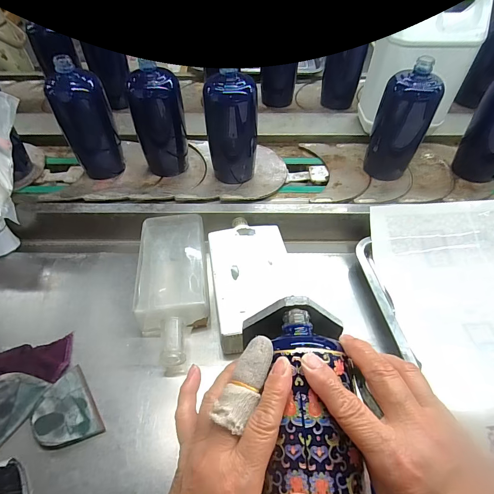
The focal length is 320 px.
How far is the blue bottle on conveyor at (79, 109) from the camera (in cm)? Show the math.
Edges: (58, 54), (111, 178)
Actual size ≈ 22.5 cm
Apparent size = √((111 - 58)² + (178 - 54)²) = 135 px
Depth = focal length · actual size / apparent size = 320 · 22.5 / 135 = 53.3 cm
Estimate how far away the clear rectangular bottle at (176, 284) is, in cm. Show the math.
Edges: (171, 215), (171, 371)
Actual size ≈ 21.1 cm
Apparent size = 371 - 215 = 156 px
Depth = focal length · actual size / apparent size = 320 · 21.1 / 156 = 43.3 cm
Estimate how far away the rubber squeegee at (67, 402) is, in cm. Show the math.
Edges: (71, 366), (98, 434)
Actual size ≈ 7.9 cm
Apparent size = √((98 - 71)² + (434 - 366)²) = 73 px
Depth = focal length · actual size / apparent size = 320 · 7.9 / 73 = 34.6 cm
